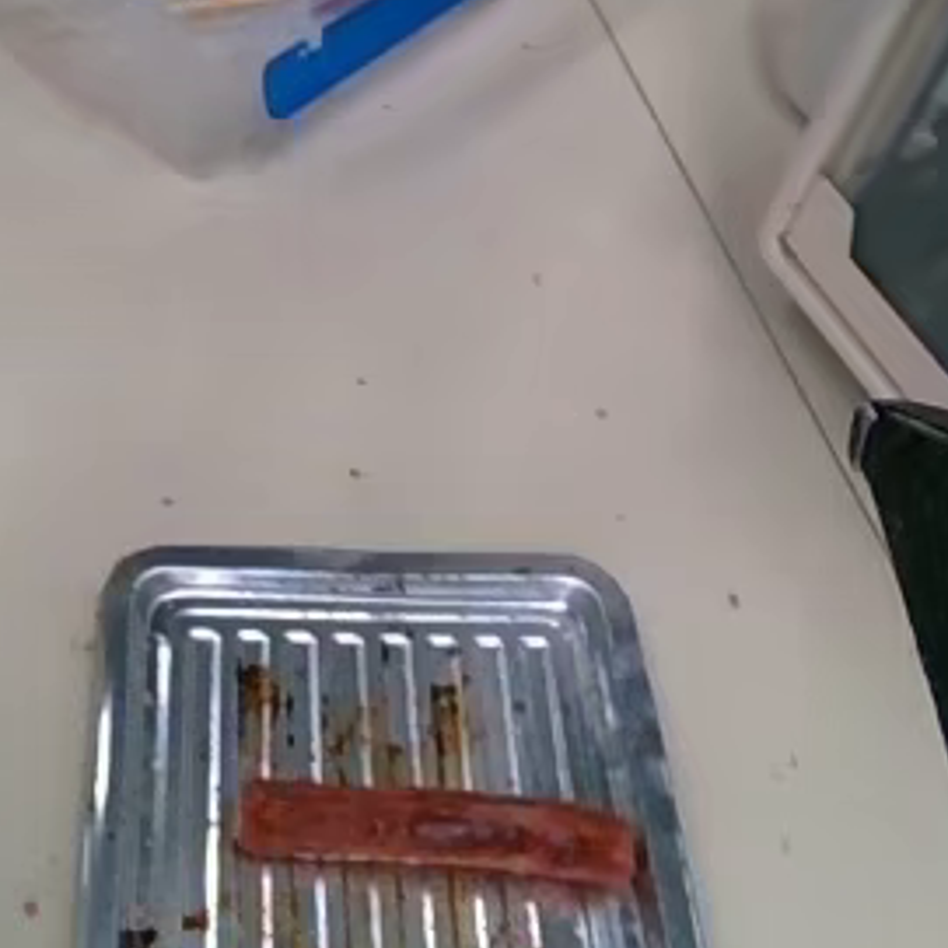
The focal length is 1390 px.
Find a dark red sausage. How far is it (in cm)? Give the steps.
Position in the image: (292, 816)
Edge pixels: (237, 815), (638, 847)
Size in the image = √((638 − 237)² + (847 − 815)²) = 402 px
Real size ≈ 9.3 cm
Depth = focal length × real size / size in the image = 1390 × 9.3 / 402 = 32.2 cm
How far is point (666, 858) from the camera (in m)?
0.32
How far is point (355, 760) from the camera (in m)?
0.34
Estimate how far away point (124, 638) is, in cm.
34.9
